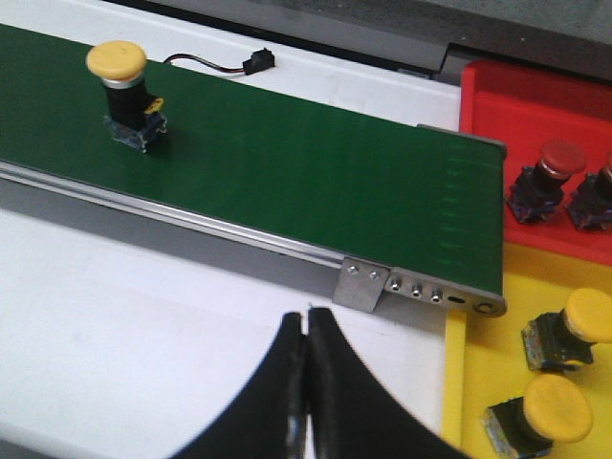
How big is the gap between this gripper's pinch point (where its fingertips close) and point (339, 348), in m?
0.026

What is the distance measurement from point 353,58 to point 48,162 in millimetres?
373

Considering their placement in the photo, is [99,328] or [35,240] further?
[35,240]

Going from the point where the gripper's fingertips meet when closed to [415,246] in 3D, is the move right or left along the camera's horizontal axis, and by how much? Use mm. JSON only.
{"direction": "right", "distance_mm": 76}

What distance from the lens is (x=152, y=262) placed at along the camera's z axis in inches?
15.58

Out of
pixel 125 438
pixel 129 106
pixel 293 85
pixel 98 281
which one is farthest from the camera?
pixel 293 85

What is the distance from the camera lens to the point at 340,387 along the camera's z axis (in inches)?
3.10

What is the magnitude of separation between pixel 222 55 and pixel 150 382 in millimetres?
384

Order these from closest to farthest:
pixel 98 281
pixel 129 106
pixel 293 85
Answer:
pixel 129 106
pixel 98 281
pixel 293 85

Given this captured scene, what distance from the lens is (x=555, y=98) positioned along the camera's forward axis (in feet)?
1.752

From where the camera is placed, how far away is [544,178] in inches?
15.94

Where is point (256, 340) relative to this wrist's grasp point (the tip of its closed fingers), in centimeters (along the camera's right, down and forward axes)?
(-4.1, 6.2, 24.7)

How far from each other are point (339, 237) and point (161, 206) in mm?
133

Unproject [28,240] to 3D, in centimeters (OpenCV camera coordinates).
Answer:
(-23.6, 1.8, 39.7)

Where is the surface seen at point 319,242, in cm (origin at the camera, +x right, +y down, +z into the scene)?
(0.8, 1.6, 33.6)

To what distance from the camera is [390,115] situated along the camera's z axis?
52.4cm

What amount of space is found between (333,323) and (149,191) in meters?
0.277

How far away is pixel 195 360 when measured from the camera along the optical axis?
35.1 centimetres

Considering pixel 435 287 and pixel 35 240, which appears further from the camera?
pixel 35 240

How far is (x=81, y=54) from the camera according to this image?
431 millimetres

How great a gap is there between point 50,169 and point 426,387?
1.062ft

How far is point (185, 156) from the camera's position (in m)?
0.372

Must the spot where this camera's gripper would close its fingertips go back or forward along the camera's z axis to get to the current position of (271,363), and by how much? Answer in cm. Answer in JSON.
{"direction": "back", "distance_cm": 3.0}

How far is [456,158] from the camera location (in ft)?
1.291

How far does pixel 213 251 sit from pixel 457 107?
32.6 cm

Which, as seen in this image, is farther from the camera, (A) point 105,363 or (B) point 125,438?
(A) point 105,363

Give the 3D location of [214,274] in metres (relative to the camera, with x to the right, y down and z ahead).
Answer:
(-0.079, 0.047, 0.394)
